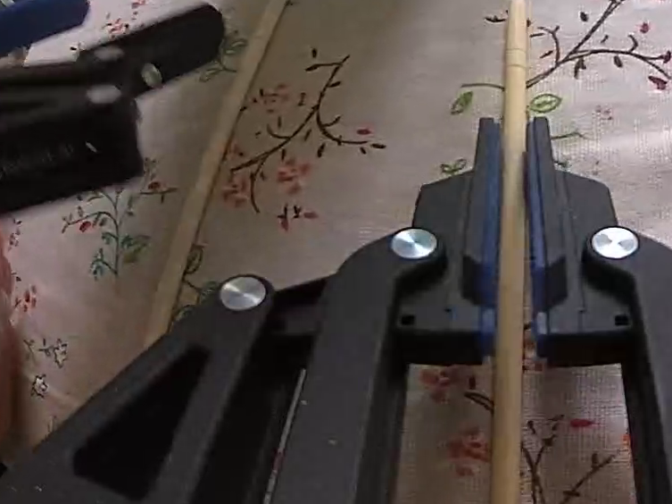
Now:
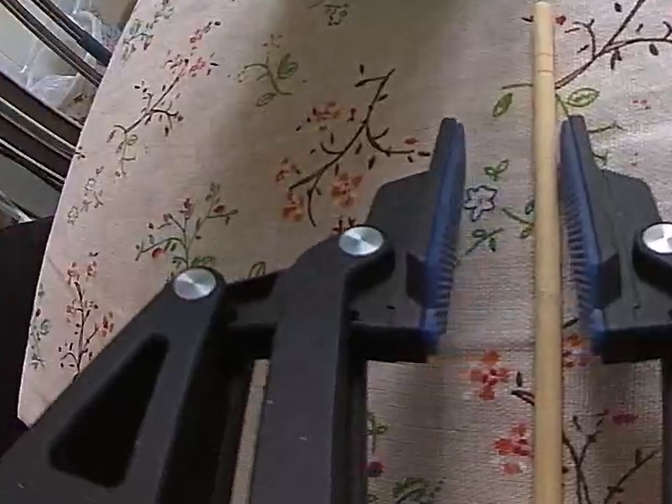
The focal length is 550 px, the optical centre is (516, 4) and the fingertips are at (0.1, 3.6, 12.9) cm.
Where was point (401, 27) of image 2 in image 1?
[358, 14]
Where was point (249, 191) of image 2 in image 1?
[187, 170]
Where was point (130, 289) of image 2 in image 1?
[55, 262]
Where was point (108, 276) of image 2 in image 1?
[31, 246]
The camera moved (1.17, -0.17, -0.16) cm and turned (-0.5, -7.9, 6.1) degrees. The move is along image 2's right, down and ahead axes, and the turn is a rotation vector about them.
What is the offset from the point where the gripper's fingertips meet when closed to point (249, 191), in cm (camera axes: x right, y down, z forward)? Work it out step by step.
Same point in image 1: (187, 170)
Lens distortion: too large to triangulate
Depth ≈ 15.8 cm
Right of the camera ≈ -8.8 cm
Down from the camera ≈ 6.2 cm
From the fingertips = (right, down, depth) - fingertips = (-8.8, 6.2, 15.8) - (0.1, 3.6, 12.9) = (-8.9, 2.6, 2.9) cm
Would the fingertips close on that exact spot? no
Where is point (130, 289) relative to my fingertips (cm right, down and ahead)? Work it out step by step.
Same point in image 1: (55, 262)
Lens distortion: too large to triangulate
Depth ≈ 14.6 cm
Right of the camera ≈ -14.4 cm
Down from the camera ≈ 10.6 cm
From the fingertips = (right, down, depth) - fingertips = (-14.4, 10.6, 14.6) - (0.1, 3.6, 12.9) = (-14.5, 7.0, 1.7) cm
Would the fingertips close on that exact spot? no
